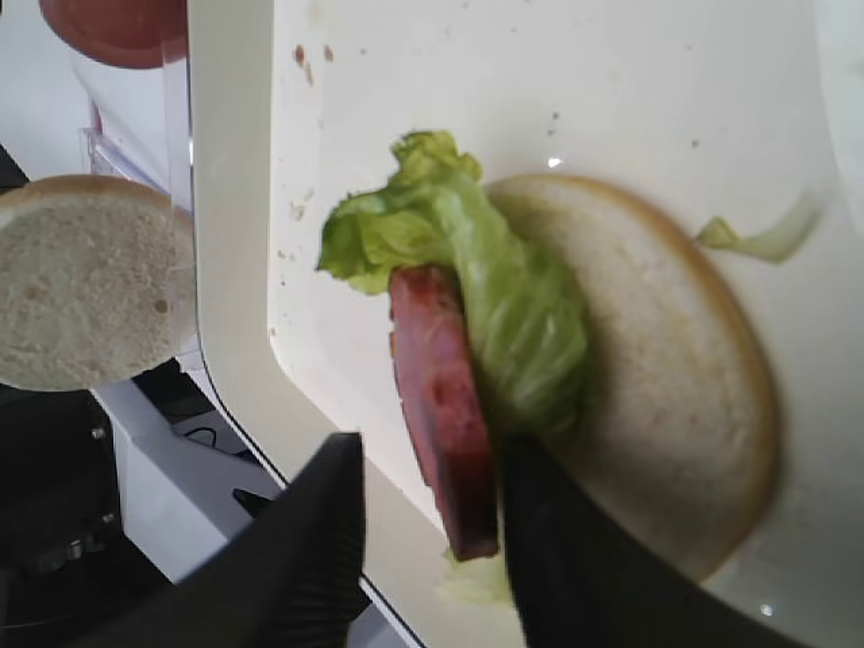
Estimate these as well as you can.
The green leaf at x=473, y=270 is located 1.6 in from the end effector's fingertips.
